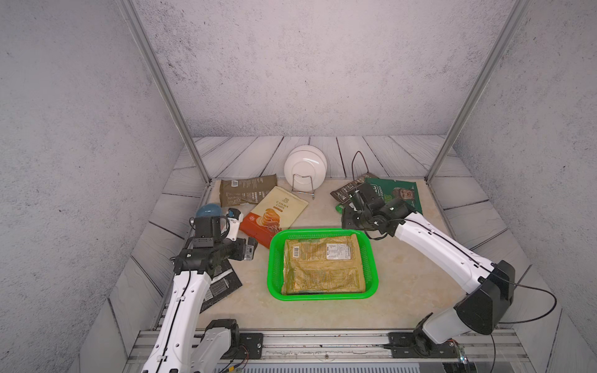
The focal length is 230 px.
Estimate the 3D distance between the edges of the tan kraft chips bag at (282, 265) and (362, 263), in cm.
29.8
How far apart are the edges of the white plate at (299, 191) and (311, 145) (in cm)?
22.2
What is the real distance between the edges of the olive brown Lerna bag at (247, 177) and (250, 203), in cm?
17.6
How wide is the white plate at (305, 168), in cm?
20.4
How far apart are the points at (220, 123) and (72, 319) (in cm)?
79.4
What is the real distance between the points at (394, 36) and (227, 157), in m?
0.85
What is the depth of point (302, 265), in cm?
87.8
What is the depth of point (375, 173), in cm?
124.8
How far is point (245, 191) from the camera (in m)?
1.18
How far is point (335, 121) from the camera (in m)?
1.02
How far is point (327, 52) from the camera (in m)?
0.82
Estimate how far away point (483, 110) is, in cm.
89.7
